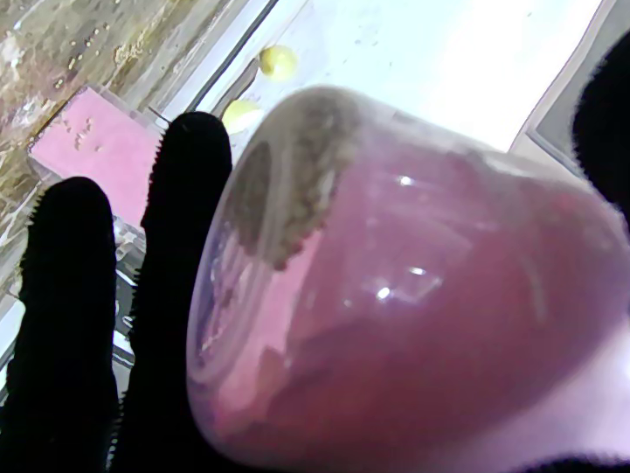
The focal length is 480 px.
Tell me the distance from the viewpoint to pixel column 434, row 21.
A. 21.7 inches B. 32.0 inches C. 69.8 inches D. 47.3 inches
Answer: A. 21.7 inches
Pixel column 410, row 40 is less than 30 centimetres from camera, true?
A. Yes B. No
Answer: B. No
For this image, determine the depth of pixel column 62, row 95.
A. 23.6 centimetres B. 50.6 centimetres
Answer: A. 23.6 centimetres
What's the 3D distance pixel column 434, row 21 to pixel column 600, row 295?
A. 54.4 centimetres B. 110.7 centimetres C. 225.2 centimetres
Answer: A. 54.4 centimetres
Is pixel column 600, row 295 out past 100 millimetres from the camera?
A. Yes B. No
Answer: B. No
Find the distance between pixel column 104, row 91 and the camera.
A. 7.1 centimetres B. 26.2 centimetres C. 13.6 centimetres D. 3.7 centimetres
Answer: B. 26.2 centimetres
